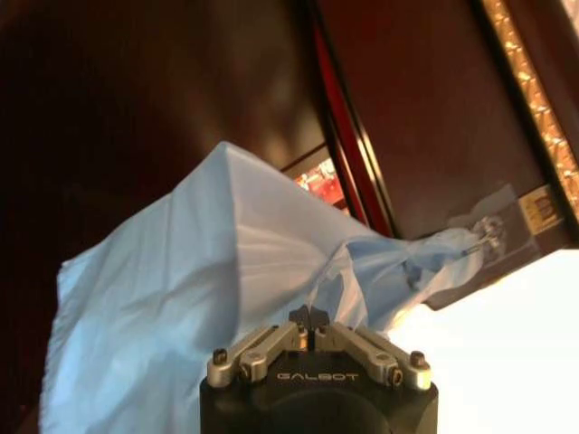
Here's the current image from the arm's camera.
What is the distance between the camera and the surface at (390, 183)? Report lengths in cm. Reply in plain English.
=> In this image, the depth of the surface at (390, 183) is roughly 27.4 cm.
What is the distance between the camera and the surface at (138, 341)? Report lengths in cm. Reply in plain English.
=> In this image, the depth of the surface at (138, 341) is roughly 29.3 cm.
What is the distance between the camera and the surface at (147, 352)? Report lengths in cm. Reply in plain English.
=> In this image, the depth of the surface at (147, 352) is roughly 29.0 cm.
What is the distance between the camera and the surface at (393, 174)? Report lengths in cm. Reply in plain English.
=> In this image, the depth of the surface at (393, 174) is roughly 27.4 cm.
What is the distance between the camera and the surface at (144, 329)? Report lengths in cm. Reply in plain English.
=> In this image, the depth of the surface at (144, 329) is roughly 29.5 cm.
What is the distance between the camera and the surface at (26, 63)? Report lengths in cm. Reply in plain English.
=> In this image, the depth of the surface at (26, 63) is roughly 38.5 cm.
